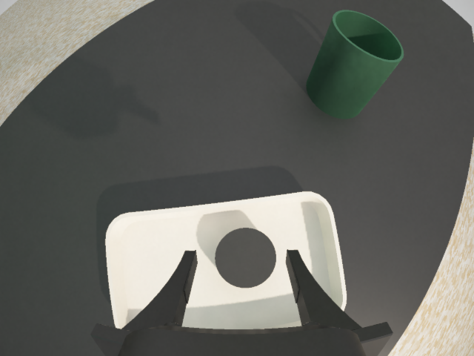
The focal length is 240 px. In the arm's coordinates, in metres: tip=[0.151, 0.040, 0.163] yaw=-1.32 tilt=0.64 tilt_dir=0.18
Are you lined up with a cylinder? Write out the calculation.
Cylinder: pixel (245, 257)
Going straight down, the gripper lands at: (235, 255)
Gap right in the picture ≈ 0.008 m
Gap up in the picture ≈ -0.002 m
Picture right, in the arm's axes = (cos(yaw), sin(yaw)) = (cos(-1.32), sin(-1.32)) = (0.248, -0.969)
Picture up, in the arm's axes = (-sin(yaw), cos(yaw)) = (0.969, 0.248)
Move = gap right × picture right + gap up × picture up = 0.008 × (0.248, -0.969) + (-0.002) × (0.969, 0.248) = (0.000, -0.008) m
New position = tip + move = (0.151, 0.040) + (0.000, -0.008) = (0.151, 0.032) m
Length of the move = √(0.000² + (-0.008)²) = 0.008 m
Lined up (within 0.02 m)? 0.008 < 0.02, so yes
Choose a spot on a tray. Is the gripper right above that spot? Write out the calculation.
Tray: pixel (201, 228)
Going straight down, the gripper lands at: (235, 255)
Gap right in the picture ≈ -0.034 m
Gap up in the picture ≈ 0.025 m
Picture right, in the arm's axes = (cos(yaw), sin(yaw)) = (cos(-1.32), sin(-1.32)) = (0.248, -0.969)
Picture up, in the arm's axes = (-sin(yaw), cos(yaw)) = (0.969, 0.248)
Move = gap right × picture right + gap up × picture up = -0.034 × (0.248, -0.969) + 0.025 × (0.969, 0.248) = (0.016, 0.039) m
New position = tip + move = (0.151, 0.040) + (0.016, 0.039) = (0.167, 0.079) m
Length of the move = √(0.016² + 0.039²) = 0.042 m
Lined up (within 0.02 m)? 0.042 ≥ 0.02, so no
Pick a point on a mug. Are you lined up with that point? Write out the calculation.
Mug: pixel (351, 67)
Going straight down, the gripper lands at: (235, 255)
Gap right in the picture ≈ 0.113 m
Gap up in the picture ≈ 0.169 m
Picture right, in the arm's axes = (cos(yaw), sin(yaw)) = (cos(-1.32), sin(-1.32)) = (0.248, -0.969)
Picture up, in the arm's axes = (-sin(yaw), cos(yaw)) = (0.969, 0.248)
Move = gap right × picture right + gap up × picture up = 0.113 × (0.248, -0.969) + 0.169 × (0.969, 0.248) = (0.192, -0.068) m
New position = tip + move = (0.151, 0.040) + (0.192, -0.068) = (0.343, -0.028) m
Length of the move = √(0.192² + (-0.068)²) = 0.204 m
Lined up (within 0.02 m)? 0.204 ≥ 0.02, so no
